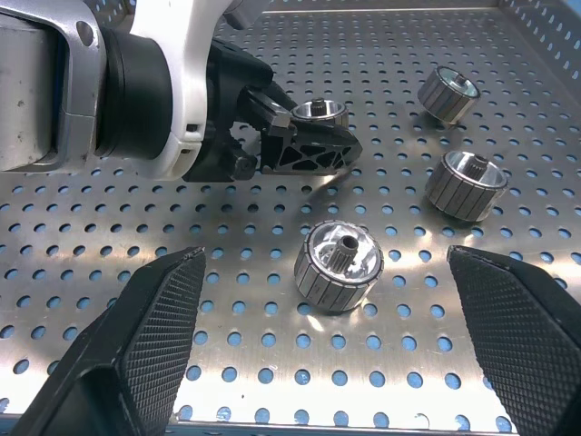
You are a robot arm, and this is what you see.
<question>Does the metal roller at (x=339, y=261) stretch wider than 90 millimeters?</question>
<answer>Nope</answer>
<question>Please report the distance between the lens and the metal roller at (x=339, y=261). (in mm) Number only.</question>
<answer>167</answer>
